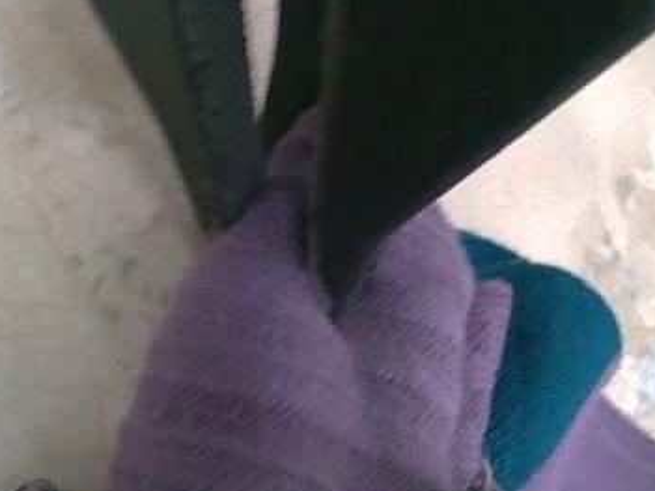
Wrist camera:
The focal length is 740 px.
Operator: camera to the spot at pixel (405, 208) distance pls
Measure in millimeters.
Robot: roughly 72 mm
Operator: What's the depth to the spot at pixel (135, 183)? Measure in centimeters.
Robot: roughly 12 cm
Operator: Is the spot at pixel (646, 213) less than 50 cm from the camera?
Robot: yes
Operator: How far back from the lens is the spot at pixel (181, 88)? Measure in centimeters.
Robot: roughly 7 cm
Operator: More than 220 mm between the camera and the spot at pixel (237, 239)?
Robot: no
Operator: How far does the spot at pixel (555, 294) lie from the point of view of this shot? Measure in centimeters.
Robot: roughly 14 cm
